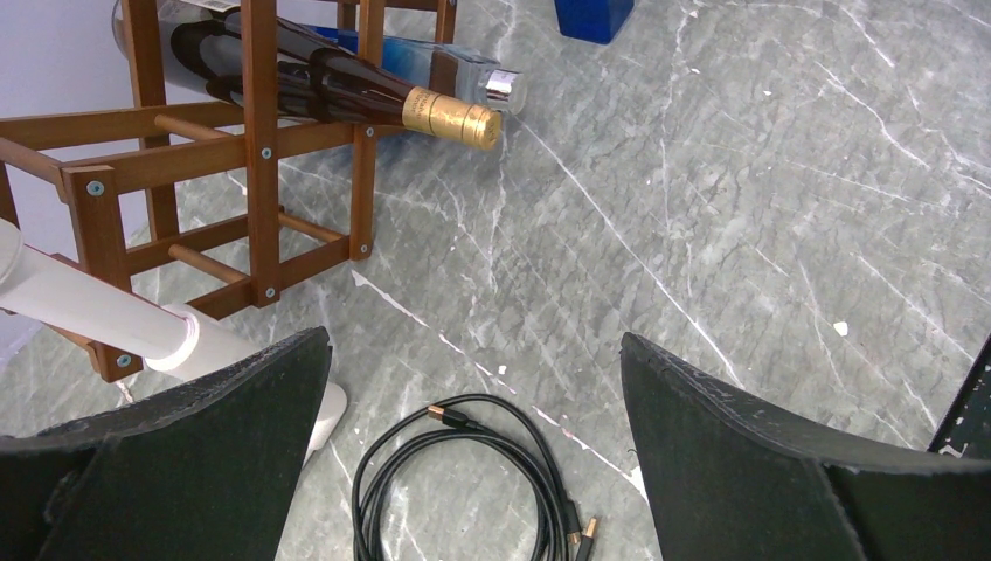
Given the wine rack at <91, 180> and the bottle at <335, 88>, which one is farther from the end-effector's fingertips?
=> The bottle
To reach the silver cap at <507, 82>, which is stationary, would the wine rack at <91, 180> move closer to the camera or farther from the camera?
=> Farther
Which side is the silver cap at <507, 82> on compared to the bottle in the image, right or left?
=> Right
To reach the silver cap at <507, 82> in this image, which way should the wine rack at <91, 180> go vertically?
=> Up
